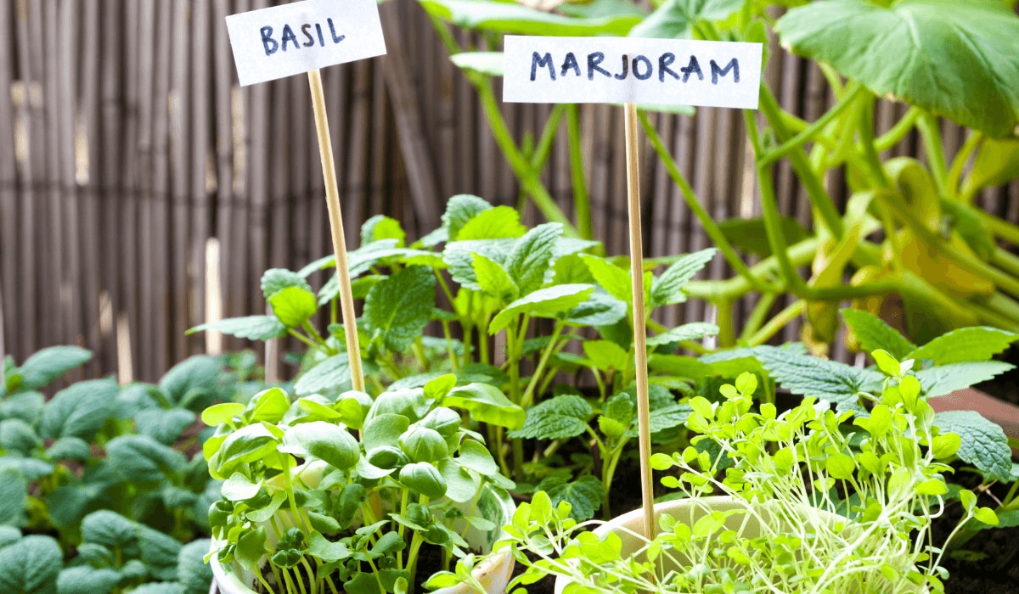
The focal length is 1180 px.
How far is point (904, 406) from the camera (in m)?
0.39
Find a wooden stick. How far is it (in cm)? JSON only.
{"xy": [638, 323], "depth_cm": 41.6}
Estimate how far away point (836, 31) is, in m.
0.54
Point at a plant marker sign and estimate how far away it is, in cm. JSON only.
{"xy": [628, 89], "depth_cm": 41.5}
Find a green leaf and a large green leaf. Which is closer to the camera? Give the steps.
Green leaf: pixel (819, 376), depth ~ 45.0 cm
Large green leaf: pixel (401, 307), depth ~ 50.7 cm
Comparison: 45.0 < 50.7
Answer: green leaf
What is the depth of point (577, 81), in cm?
42.0
